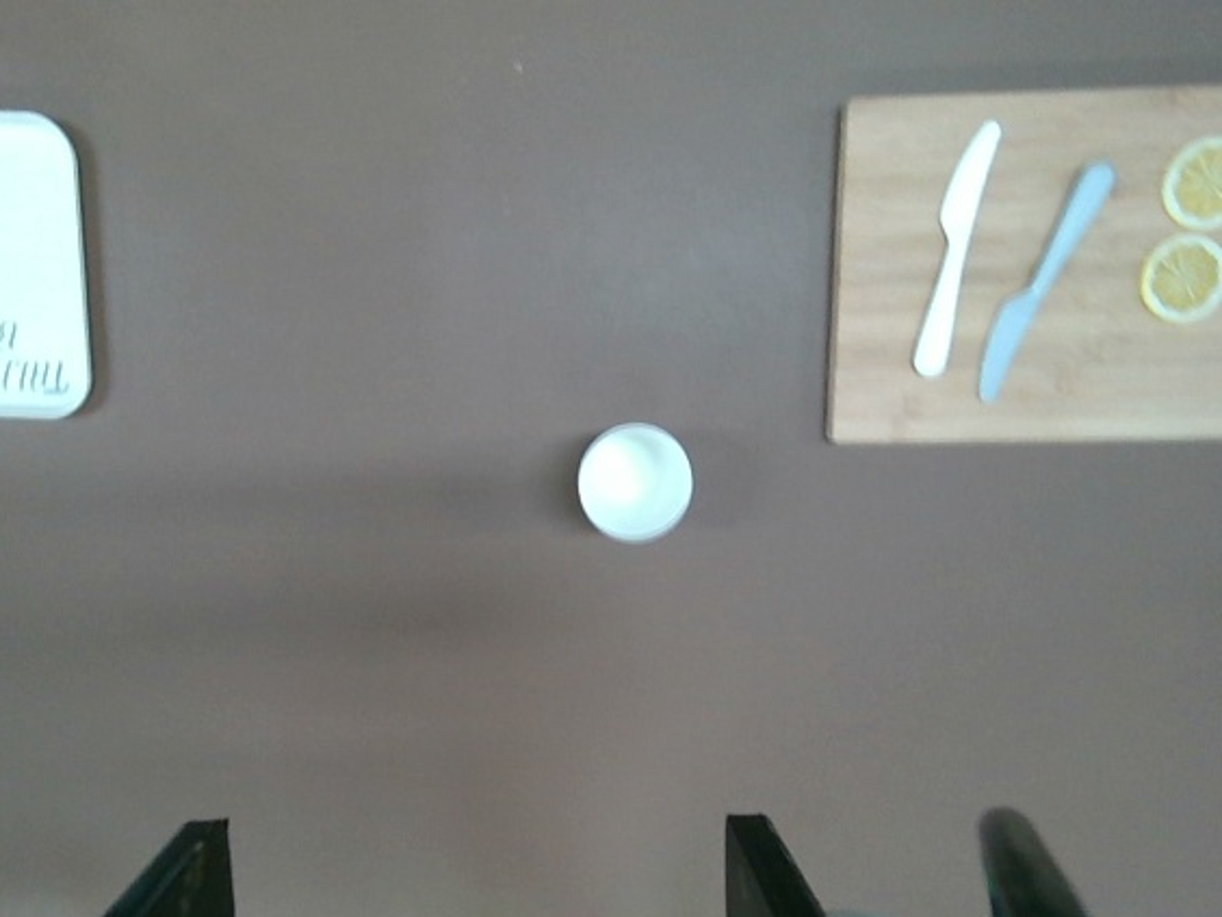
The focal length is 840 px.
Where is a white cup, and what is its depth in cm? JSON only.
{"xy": [638, 471], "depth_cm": 60.2}
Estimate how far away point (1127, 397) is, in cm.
60.1
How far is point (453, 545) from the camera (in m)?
0.662
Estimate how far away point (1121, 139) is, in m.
0.567
